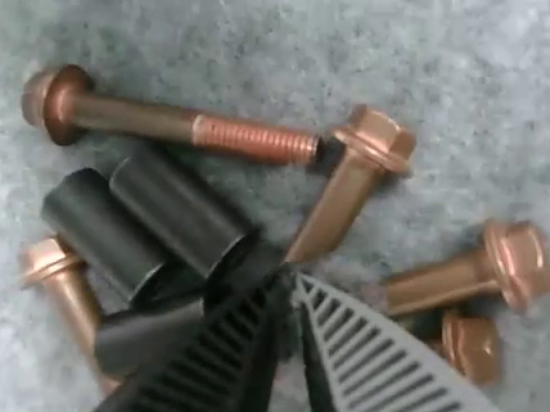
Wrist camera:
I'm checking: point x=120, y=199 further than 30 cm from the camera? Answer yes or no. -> No
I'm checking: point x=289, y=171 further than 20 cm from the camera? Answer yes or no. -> No
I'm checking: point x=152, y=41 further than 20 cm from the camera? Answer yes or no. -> No
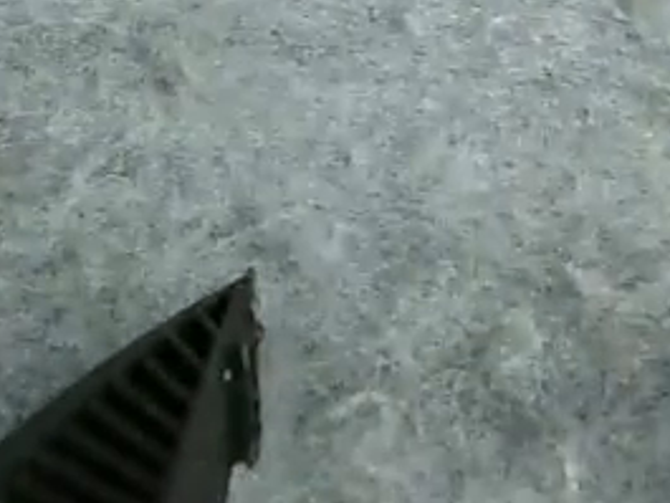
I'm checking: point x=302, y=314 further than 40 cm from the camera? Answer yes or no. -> No
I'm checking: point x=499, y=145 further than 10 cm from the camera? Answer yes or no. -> Yes
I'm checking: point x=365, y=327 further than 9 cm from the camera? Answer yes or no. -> Yes
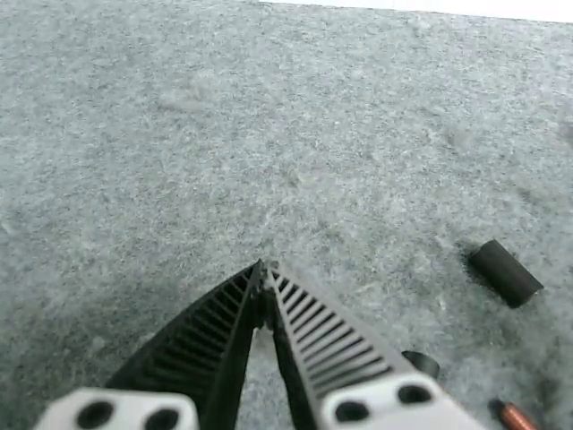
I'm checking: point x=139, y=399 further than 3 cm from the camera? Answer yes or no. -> Yes
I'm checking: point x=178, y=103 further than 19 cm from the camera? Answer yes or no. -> Yes
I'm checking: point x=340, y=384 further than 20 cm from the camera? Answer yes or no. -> No
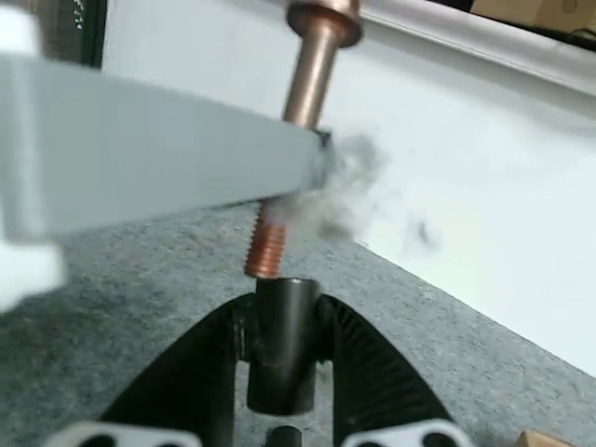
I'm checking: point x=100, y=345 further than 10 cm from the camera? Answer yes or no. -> Yes
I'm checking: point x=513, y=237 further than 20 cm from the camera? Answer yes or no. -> Yes
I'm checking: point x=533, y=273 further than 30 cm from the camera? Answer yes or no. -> Yes
